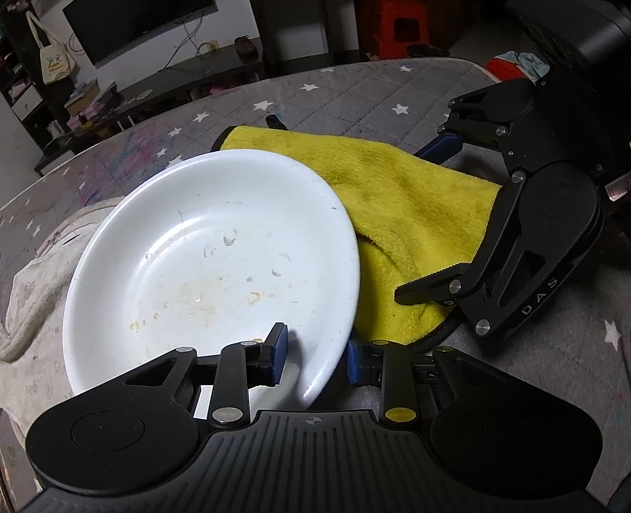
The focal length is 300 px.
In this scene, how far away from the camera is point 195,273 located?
0.209 m

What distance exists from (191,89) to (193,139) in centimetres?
150.9

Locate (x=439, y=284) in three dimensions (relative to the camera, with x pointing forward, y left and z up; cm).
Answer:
(14.1, -6.5, -1.3)

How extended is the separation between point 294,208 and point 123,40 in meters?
2.338

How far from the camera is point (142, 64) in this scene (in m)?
1.589

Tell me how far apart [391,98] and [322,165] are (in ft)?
0.563

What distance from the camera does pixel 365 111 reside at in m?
0.291

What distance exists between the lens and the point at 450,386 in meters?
0.069

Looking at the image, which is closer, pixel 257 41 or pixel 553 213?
pixel 553 213

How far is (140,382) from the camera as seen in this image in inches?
2.77

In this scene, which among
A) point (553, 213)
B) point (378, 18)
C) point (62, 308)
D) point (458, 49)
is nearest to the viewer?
point (553, 213)

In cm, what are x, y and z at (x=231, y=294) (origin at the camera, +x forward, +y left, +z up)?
(19.5, 5.6, -2.5)

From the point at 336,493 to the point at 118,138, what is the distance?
21.19 inches

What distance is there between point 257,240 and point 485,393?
182 mm

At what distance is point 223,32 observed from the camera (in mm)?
1544

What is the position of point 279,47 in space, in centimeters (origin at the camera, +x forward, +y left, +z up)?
(163.0, 23.1, 144.2)

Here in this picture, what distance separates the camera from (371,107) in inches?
11.53

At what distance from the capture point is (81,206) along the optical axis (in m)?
0.305

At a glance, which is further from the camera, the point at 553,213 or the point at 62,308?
the point at 62,308

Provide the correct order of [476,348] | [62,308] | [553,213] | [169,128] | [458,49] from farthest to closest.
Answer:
[458,49] > [169,128] > [62,308] > [476,348] > [553,213]

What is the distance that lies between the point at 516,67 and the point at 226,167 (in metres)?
1.127

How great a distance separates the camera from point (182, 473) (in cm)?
3.9

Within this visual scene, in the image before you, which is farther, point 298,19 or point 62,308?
point 298,19
